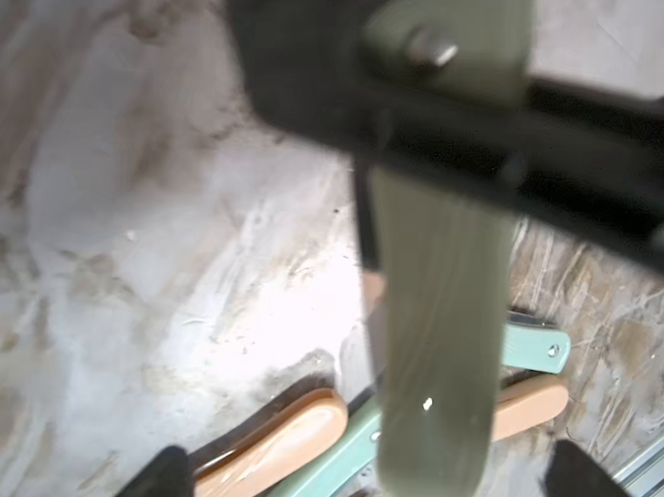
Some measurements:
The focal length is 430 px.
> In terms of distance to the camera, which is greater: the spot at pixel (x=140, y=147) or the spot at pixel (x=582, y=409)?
Comparing how far the spot at pixel (x=140, y=147) and the spot at pixel (x=582, y=409) are from the camera, the farther is the spot at pixel (x=582, y=409).
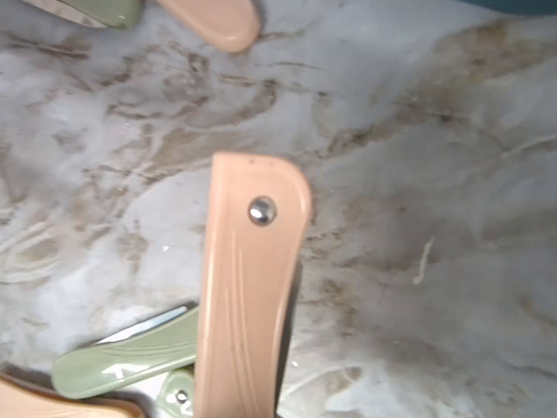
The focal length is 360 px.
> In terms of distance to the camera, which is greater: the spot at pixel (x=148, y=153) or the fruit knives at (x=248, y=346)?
Comparing how far the spot at pixel (x=148, y=153) and the fruit knives at (x=248, y=346) are from the camera, the farther is the spot at pixel (x=148, y=153).
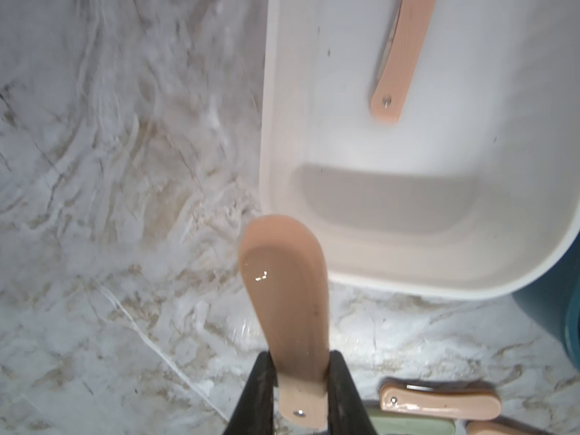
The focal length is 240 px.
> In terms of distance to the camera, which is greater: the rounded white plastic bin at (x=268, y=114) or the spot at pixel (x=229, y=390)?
Comparing how far the rounded white plastic bin at (x=268, y=114) and the spot at pixel (x=229, y=390) are from the camera, the farther is the spot at pixel (x=229, y=390).
